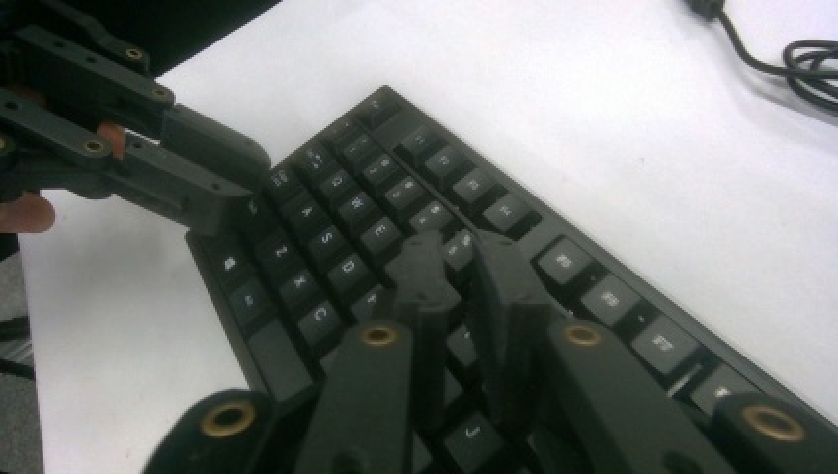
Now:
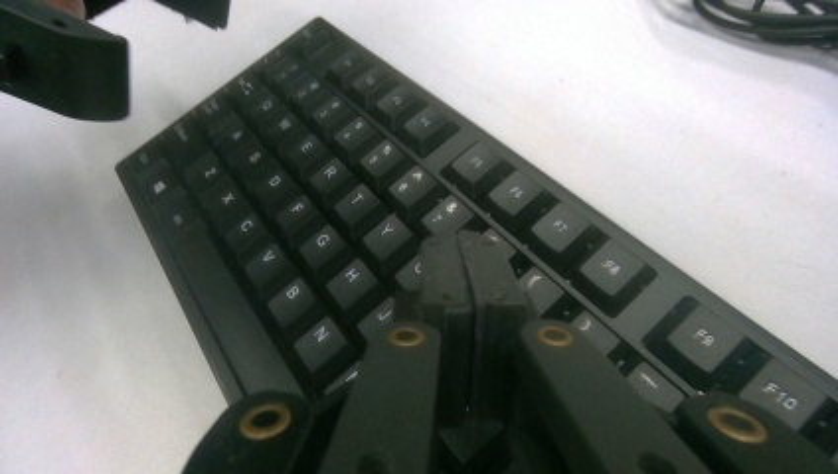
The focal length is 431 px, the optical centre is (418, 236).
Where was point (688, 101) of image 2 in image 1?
[788, 189]
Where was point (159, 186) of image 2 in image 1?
[229, 262]
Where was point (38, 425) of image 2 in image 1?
out of view
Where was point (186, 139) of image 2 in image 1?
[255, 211]
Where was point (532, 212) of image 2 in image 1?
[630, 322]
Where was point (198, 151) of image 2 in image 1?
[269, 226]
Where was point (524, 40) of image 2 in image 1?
[598, 113]
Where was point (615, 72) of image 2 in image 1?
[701, 152]
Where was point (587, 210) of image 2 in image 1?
[693, 324]
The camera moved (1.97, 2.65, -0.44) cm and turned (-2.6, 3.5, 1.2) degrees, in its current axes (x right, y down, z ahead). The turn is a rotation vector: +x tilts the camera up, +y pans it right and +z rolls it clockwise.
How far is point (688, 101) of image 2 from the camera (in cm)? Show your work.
In image 1: (788, 189)
Lens distortion: small
Corrected for the turn = (788, 189) rotated by (2.6, -3.5, -1.2) degrees = (745, 165)
Disparity in y = 165 - 101 = 64 px
Pixels from centre = 165 - 236 = -71 px
Depth = (focal length * move down - pixels from centre * move ahead) / disparity = (431 * 2.65 - (-71) * (-0.44)) / 64 = (1142.15 - 31.24) / 64 = 1110.91 / 64 = 17.4 cm
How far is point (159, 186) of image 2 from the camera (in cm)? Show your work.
In image 1: (229, 262)
Lens distortion: small
Corrected for the turn = (229, 262) rotated by (2.6, -3.5, -1.2) degrees = (198, 247)
Disparity in y = 247 - 186 = 61 px
Pixels from centre = 247 - 236 = 11 px
Depth = (focal length * move down - pixels from centre * move ahead) / disparity = (431 * 2.65 - 11 * (-0.44)) / 61 = (1142.15 - (-4.84)) / 61 = 1146.99 / 61 = 18.8 cm
